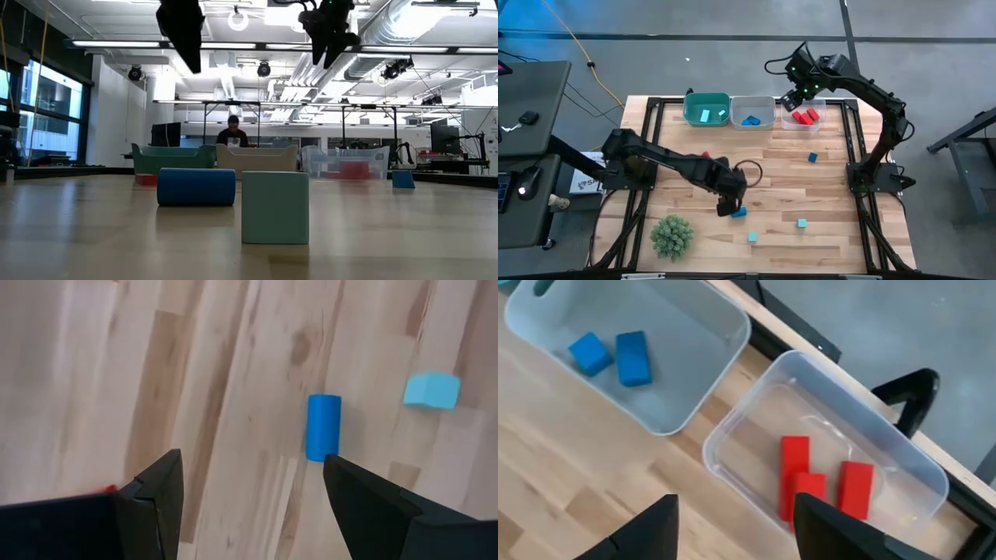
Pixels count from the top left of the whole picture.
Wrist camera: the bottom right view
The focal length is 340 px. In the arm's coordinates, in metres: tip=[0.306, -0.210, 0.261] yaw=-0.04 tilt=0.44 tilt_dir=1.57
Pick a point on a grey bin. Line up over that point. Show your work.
Grey bin: at (712, 323)
Where the gripper would land: (723, 485)
Gap right in the image ≈ -0.012 m
Gap up in the image ≈ 0.173 m
Image right, in the arm's axes = (cos(yaw), sin(yaw)) = (cos(-0.04), sin(-0.04)) = (0.999, -0.040)
Image up, in the arm's axes = (-sin(yaw), cos(yaw)) = (0.040, 0.999)
Move = gap right · image right + gap up · image up = -0.012 · (0.999, -0.040) + 0.173 · (0.040, 0.999) = (-0.005, 0.173) m
Goal = tip + move = (0.306, -0.210) + (-0.005, 0.173) = (0.301, -0.037) m
Distance to move = √((-0.005)² + 0.173²) = 0.173 m
Lined up before the move (within 0.02 m)? 0.173 ≥ 0.02, so no
